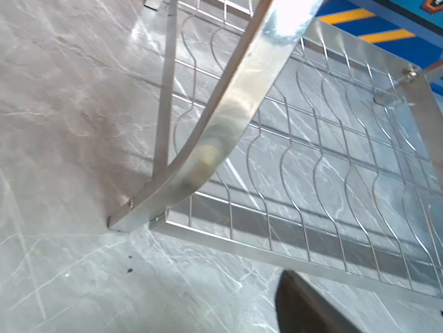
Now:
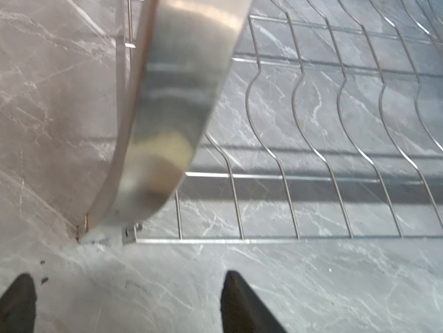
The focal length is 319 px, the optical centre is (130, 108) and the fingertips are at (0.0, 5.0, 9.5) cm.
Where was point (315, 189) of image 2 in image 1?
[289, 232]
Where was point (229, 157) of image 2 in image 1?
[230, 192]
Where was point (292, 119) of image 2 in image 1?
[279, 177]
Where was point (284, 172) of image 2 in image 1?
[269, 213]
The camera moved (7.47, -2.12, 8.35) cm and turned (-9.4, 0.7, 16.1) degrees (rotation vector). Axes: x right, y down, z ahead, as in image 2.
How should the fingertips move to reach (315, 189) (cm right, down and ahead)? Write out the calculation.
In image 1: (289, 232)
Lens distortion: small, but non-square pixels can throw off triangulation
Depth by eye ≈ 25.2 cm
Right of the camera ≈ 14.6 cm
Down from the camera ≈ 6.0 cm
From the fingertips = (right, down, depth) − fingertips = (14.6, 6.0, 25.2) − (0.0, 5.0, 9.5) = (14.6, 1.0, 15.7) cm
Between the fingers? no
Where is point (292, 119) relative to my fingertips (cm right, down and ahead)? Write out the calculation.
In image 1: (279, 177)
Lens distortion: small, but non-square pixels can throw off triangulation
Depth by eye ≈ 27.2 cm
Right of the camera = (x − centre x) × depth ÷ focal length = (292 − 130) × 27.2 ÷ 319 = 13.8 cm
Down from the camera = (y − centre y) × depth ÷ focal length = (119 − 108) × 27.2 ÷ 319 = 0.9 cm
From the fingertips = (right, down, depth) − fingertips = (13.8, 0.9, 27.2) − (0.0, 5.0, 9.5) = (13.8, -4.1, 17.7) cm
Between the fingers? no
